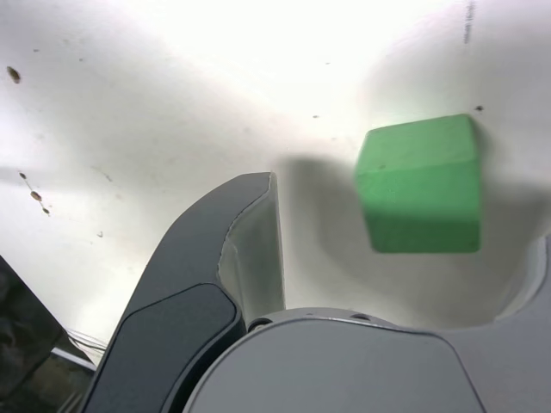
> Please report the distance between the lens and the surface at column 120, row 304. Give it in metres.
0.365 metres.
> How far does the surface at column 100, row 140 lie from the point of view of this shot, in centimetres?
22.2 centimetres.
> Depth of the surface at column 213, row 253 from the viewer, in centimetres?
8.3 centimetres.
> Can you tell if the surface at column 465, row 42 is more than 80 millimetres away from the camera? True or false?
True.
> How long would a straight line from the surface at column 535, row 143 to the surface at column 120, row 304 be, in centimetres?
38.1 centimetres.
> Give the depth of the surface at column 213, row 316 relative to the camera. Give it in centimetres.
6.8 centimetres.
